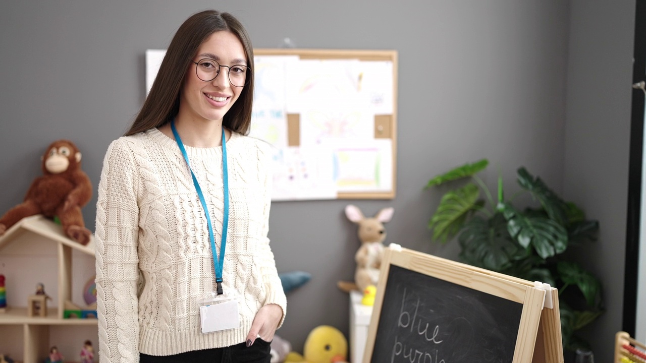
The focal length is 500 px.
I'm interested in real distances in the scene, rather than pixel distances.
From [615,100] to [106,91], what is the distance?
240 cm

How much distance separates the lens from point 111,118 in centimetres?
250

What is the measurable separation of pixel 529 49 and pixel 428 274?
1.66m

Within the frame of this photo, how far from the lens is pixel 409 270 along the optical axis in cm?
159

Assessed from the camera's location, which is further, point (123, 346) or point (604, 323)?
point (604, 323)

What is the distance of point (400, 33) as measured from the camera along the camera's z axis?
2596 millimetres

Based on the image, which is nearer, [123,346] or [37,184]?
[123,346]

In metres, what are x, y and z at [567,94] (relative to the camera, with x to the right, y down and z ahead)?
(1.29, -0.46, 2.63)

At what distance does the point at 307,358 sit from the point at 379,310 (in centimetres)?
107

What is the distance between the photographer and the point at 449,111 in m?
2.64

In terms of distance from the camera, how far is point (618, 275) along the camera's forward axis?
2.18m

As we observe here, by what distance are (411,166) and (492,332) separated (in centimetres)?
140

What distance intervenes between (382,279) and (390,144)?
1.09m

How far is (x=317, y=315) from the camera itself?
2.66 metres

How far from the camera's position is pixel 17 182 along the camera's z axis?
8.12 ft

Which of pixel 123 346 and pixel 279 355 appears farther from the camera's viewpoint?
pixel 279 355

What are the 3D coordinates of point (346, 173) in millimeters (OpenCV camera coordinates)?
(122, -43, 2602)

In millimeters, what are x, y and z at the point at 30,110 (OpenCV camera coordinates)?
(-1441, -349, 2461)

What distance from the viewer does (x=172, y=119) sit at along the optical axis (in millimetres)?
1316

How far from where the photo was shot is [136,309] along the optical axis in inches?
47.3

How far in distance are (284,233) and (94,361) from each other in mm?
1110
